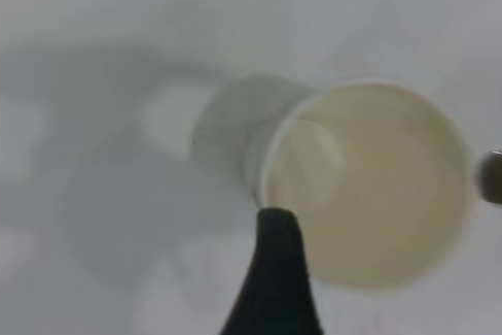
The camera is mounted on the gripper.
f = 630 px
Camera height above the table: 379 mm
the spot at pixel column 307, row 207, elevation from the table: 17 mm
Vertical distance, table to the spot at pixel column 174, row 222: 0 mm
